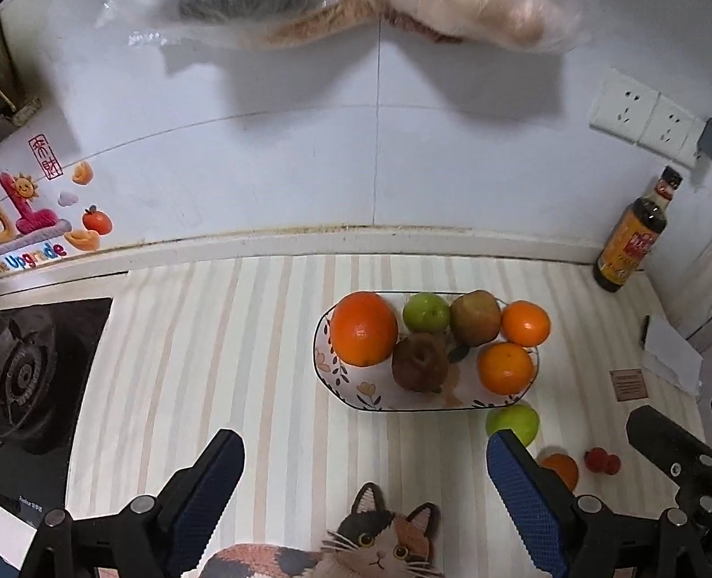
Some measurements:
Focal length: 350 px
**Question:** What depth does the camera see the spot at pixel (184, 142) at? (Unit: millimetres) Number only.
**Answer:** 364

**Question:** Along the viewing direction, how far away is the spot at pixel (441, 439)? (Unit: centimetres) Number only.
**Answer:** 35.2

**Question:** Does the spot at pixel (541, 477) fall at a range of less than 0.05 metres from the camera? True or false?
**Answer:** False

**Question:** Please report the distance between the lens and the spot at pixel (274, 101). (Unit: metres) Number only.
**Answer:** 0.336

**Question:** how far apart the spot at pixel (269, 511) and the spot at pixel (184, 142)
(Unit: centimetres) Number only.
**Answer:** 44.1

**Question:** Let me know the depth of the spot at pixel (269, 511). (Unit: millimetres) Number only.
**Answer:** 304

